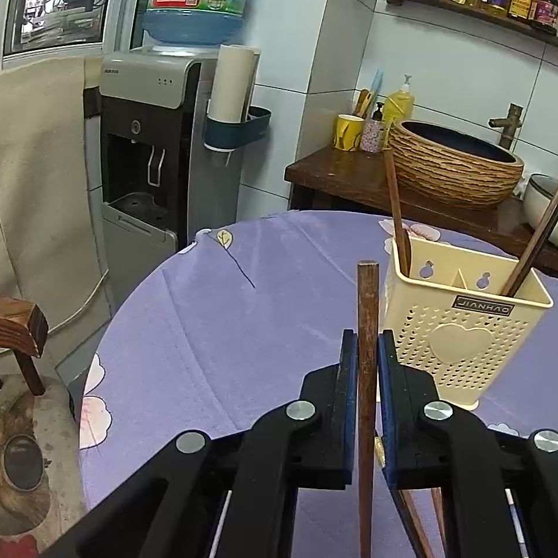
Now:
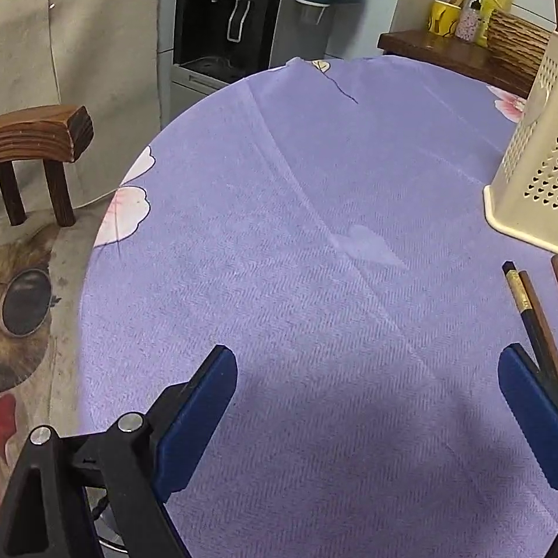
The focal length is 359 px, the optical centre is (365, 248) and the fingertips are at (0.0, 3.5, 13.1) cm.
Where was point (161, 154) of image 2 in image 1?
[108, 362]
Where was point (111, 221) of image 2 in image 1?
[87, 427]
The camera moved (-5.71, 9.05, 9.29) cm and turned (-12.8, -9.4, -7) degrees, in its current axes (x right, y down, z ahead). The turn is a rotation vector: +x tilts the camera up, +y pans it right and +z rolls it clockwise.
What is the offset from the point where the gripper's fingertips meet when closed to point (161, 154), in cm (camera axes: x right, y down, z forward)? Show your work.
In image 1: (108, 362)
Lens distortion: too large to triangulate
Depth by eye ≈ 24.1 cm
Right of the camera ≈ -15.9 cm
Down from the camera ≈ -7.4 cm
From the fingertips = (right, down, depth) − fingertips = (-15.9, -7.4, 24.1) − (0.0, 3.5, 13.1) = (-15.9, -10.9, 11.0) cm
Between the fingers? no
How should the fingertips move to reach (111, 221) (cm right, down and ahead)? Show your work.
In image 1: (87, 427)
Lens distortion: too large to triangulate
Depth by eye ≈ 18.6 cm
Right of the camera ≈ -16.2 cm
Down from the camera ≈ -1.7 cm
From the fingertips = (right, down, depth) − fingertips = (-16.2, -1.7, 18.6) − (0.0, 3.5, 13.1) = (-16.2, -5.2, 5.5) cm
Between the fingers? no
